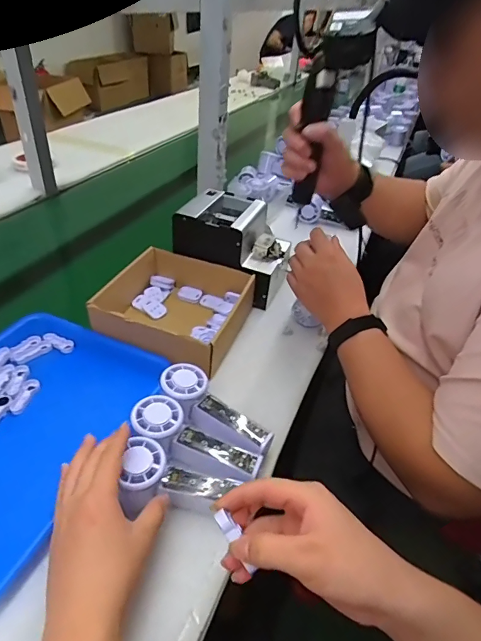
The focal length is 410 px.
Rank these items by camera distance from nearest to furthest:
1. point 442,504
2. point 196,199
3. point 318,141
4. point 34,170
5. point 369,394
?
point 442,504, point 369,394, point 318,141, point 196,199, point 34,170

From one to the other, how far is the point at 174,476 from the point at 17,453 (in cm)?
20.1

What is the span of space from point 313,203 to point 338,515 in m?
0.80

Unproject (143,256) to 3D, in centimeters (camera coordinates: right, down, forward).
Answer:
(-16.6, -10.9, 69.9)

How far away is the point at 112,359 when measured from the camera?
580 mm

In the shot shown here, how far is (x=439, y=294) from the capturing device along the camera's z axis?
501mm

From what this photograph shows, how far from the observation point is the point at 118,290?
0.66 meters

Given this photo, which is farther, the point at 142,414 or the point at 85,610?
the point at 142,414

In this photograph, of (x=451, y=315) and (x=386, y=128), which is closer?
(x=451, y=315)

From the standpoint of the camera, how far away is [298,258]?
0.60 m

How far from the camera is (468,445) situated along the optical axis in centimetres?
38.2

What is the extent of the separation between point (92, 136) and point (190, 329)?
3.166 feet

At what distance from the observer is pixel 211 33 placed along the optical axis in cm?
67.2

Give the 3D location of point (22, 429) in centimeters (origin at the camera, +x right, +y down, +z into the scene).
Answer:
(-26.7, 13.3, 50.2)

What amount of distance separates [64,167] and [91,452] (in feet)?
3.99

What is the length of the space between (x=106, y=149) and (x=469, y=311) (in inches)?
49.38

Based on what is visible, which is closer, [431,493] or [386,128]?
[431,493]

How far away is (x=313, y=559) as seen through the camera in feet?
0.94

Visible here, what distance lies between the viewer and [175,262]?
730 millimetres

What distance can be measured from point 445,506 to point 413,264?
0.34 meters

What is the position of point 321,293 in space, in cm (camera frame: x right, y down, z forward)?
(10.9, -3.7, 55.1)

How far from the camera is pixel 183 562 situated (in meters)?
0.40

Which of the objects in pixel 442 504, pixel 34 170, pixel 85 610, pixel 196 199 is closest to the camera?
pixel 85 610
